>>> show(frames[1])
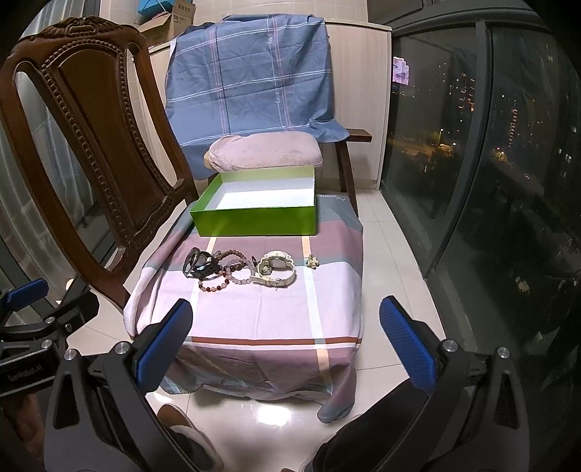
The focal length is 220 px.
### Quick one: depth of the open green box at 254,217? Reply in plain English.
The distance from the camera to the open green box at 254,217 comes out to 453 mm.

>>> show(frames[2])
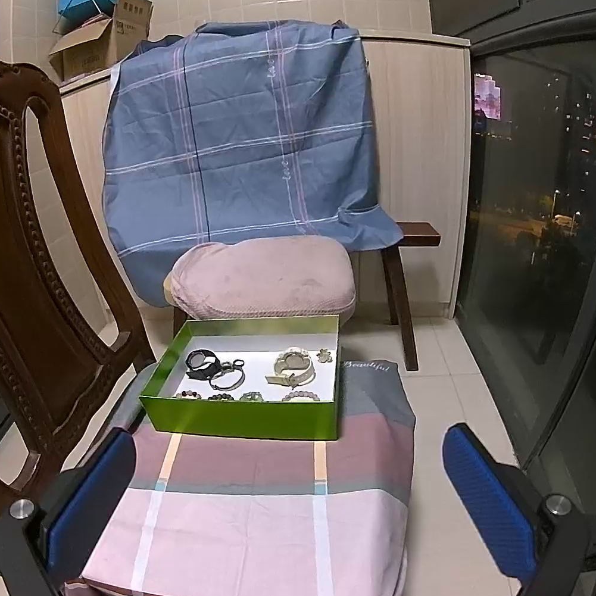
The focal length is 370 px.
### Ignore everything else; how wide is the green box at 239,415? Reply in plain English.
The green box at 239,415 is roughly 294 mm across.

